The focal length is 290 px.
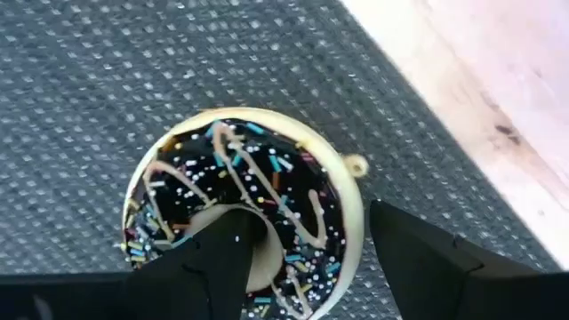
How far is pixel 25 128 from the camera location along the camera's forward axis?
0.374 feet

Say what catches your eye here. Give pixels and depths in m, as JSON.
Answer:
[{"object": "chocolate-iced donut", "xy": [260, 180], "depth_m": 0.083}]

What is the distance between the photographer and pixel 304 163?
0.082 metres

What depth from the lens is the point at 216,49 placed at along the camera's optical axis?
100 mm

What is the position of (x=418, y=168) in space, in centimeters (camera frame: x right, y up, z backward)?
(4.8, -0.2, -10.4)

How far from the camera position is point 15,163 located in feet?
0.388

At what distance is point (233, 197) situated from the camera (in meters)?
0.084

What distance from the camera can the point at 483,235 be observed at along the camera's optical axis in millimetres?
107

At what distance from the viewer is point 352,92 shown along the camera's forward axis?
0.099 m

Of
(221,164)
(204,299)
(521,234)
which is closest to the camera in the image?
(204,299)

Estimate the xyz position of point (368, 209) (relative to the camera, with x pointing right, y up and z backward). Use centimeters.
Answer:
(3.1, -1.8, -10.9)

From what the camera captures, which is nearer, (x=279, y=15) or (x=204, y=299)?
(x=204, y=299)

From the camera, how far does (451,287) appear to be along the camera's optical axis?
6.2cm

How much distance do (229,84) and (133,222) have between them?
5.6 cm

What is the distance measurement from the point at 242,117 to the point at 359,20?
51 mm

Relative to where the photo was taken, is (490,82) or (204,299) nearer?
(204,299)

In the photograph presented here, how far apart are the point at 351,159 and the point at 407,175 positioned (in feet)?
0.070

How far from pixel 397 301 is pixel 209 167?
69 millimetres
